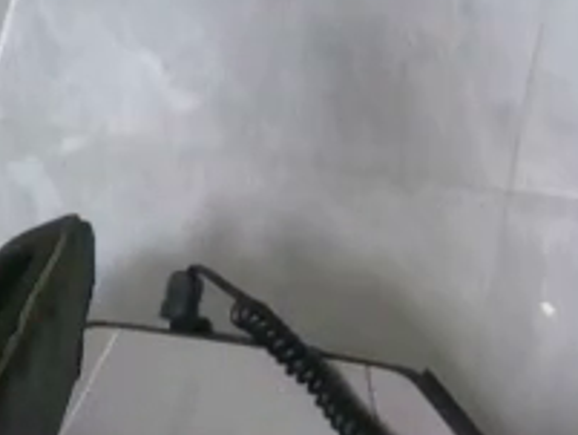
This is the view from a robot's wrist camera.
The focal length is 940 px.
How far away does the spot at pixel 513,205 sit from the point where this was shot? 83.0 cm
please estimate depth for the spot at pixel 205,70 96.2 cm
the depth at the spot at pixel 458,128? 86.4 cm
how about the spot at pixel 4,93, is it farther than 140 cm from the camera
Answer yes or no. No
The spot at pixel 263,93 — depth? 93.7 cm
distance from camera to the spot at pixel 553,110? 83.9 cm
The spot at pixel 553,110 from the spot at pixel 205,70, distance? 34.7 cm
What depth does the camera see the spot at pixel 289,41 at? 94.0 cm
